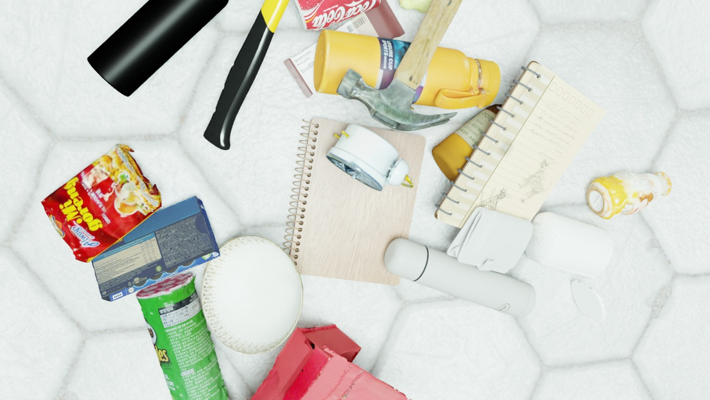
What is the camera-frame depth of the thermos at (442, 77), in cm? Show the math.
Edge pixels: (314, 60), (500, 84)
True size across the view ~ 23.7 cm
Apparent size = sqrt((500 - 314)**2 + (84 - 60)**2) = 188 px
Focal length ~ 510 px
Distance from the camera = focal length * true size / apparent size = 510 * 23.7 / 188 = 64.3 cm
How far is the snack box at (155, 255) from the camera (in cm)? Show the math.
Edge pixels: (94, 273), (210, 224)
True size across the view ~ 15.9 cm
Apparent size = sqrt((210 - 94)**2 + (273 - 224)**2) = 126 px
Distance from the camera = focal length * true size / apparent size = 510 * 15.9 / 126 = 64.4 cm
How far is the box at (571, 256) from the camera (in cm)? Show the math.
Edge pixels: (584, 222), (584, 314)
True size across the view ~ 13.3 cm
Apparent size = 314 - 222 = 92 px
Distance from the camera = focal length * true size / apparent size = 510 * 13.3 / 92 = 73.7 cm
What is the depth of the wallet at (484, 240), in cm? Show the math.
Edge pixels: (460, 229), (523, 252)
True size across the view ~ 8.9 cm
Apparent size = sqrt((523 - 460)**2 + (252 - 229)**2) = 67 px
Distance from the camera = focal length * true size / apparent size = 510 * 8.9 / 67 = 67.7 cm
